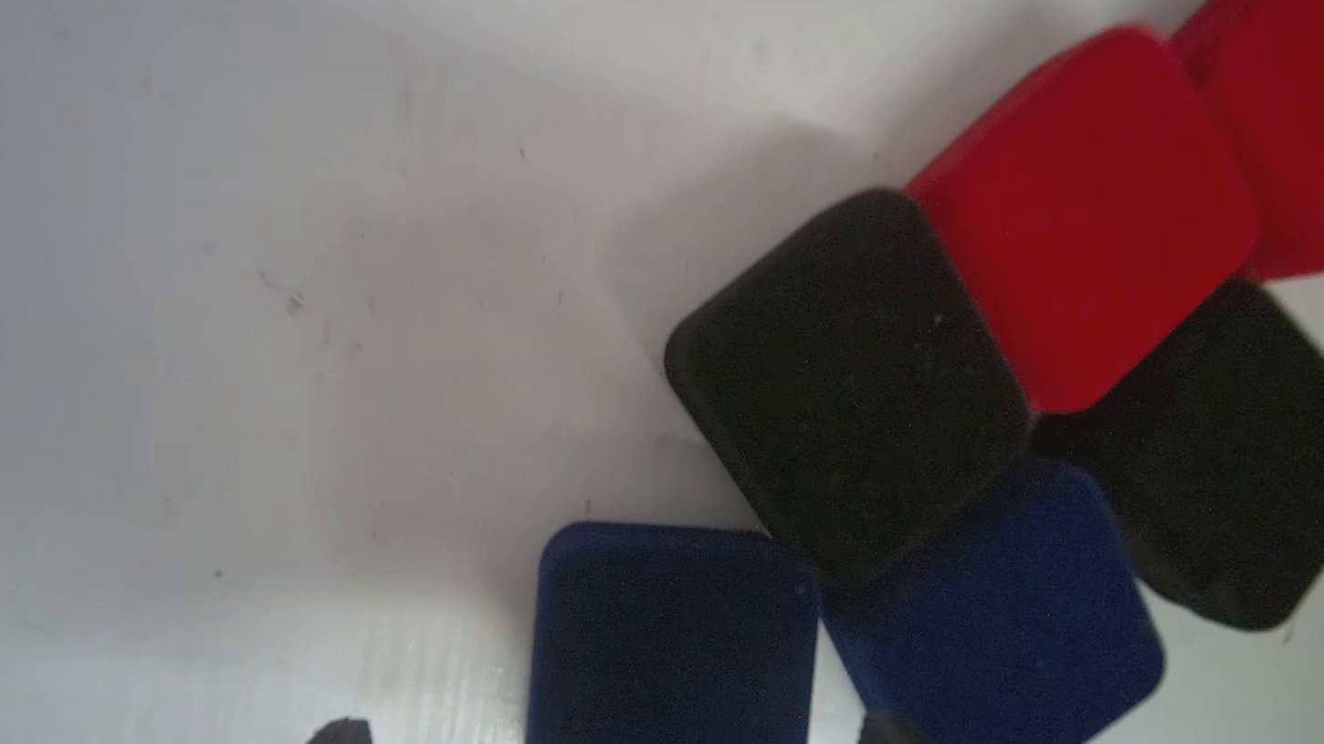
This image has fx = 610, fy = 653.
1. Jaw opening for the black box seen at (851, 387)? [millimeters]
About 58 mm, judging by the image.
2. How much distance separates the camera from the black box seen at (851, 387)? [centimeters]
That's 11.8 cm.
